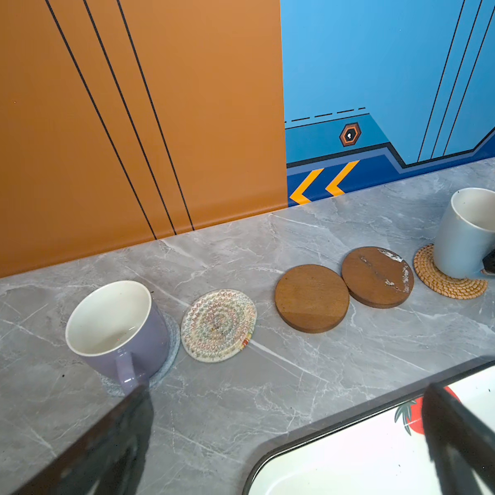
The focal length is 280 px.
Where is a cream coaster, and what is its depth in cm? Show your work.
Location: (218, 325)
Edge pixels: (181, 338), (256, 312)
Size in the image = √((256 - 181)² + (338 - 312)²) = 79 px
Actual size ≈ 10.4 cm
Depth = focal length × actual size / size in the image = 280 × 10.4 / 79 = 36.9 cm
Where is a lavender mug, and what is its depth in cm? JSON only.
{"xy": [117, 330], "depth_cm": 35.5}
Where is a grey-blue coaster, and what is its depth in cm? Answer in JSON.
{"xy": [175, 342], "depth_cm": 36.9}
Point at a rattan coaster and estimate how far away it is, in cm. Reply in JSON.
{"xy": [447, 281], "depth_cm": 42.4}
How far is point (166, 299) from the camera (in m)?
0.426
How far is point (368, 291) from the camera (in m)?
0.410
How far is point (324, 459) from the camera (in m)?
0.279
